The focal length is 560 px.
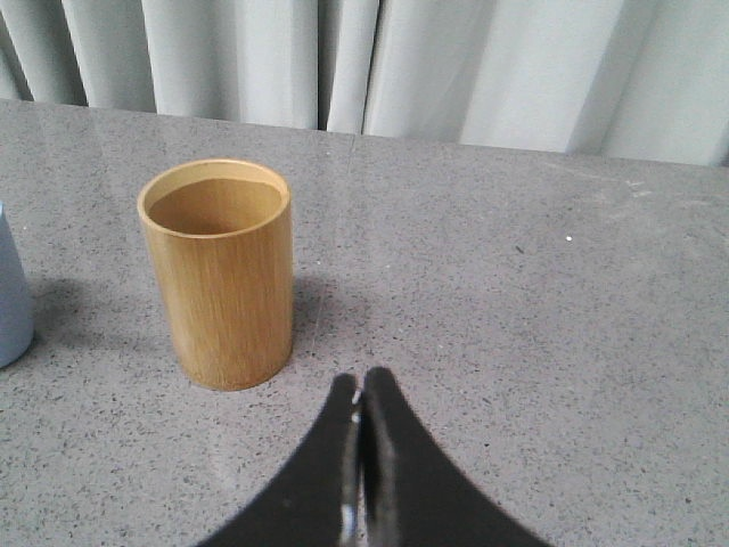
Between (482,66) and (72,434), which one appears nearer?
(72,434)

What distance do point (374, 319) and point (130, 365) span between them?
0.568 feet

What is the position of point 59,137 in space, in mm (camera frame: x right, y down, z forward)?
(-319, -130, 600)

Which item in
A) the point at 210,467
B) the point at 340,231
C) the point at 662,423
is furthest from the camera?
the point at 340,231

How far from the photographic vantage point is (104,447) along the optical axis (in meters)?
0.33

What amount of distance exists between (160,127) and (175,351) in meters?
0.35

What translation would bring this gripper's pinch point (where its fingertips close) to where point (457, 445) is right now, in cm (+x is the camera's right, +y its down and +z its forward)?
(5.7, 8.2, 23.1)

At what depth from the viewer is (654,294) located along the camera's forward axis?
467 millimetres

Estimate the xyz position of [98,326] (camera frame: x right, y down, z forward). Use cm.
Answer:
(-18.7, 4.7, 40.3)

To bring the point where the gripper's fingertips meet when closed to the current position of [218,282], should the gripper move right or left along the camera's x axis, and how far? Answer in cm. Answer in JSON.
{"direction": "left", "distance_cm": 7.9}

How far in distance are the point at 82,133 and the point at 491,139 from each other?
46.2 centimetres

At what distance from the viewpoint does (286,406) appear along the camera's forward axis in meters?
0.36

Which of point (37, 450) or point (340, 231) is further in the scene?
point (340, 231)

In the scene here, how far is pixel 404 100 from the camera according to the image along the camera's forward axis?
0.63 meters

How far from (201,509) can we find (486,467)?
0.17 meters

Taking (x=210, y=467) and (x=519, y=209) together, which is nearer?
(x=210, y=467)

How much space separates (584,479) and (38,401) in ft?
1.11

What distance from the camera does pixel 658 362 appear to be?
410 mm

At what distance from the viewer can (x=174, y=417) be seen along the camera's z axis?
1.144 ft

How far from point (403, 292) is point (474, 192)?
0.17m

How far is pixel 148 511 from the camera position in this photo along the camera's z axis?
0.30 m

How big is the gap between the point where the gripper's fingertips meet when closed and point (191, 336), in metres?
0.24

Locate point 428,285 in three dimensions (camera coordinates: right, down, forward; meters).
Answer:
(0.056, 0.021, 0.459)

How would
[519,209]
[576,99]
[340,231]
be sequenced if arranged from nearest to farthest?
[340,231], [519,209], [576,99]

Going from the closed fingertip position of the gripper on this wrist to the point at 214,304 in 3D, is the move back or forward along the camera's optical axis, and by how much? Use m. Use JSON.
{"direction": "forward", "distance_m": 0.195}

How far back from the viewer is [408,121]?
64.7 cm

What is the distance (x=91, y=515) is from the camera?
0.30 meters
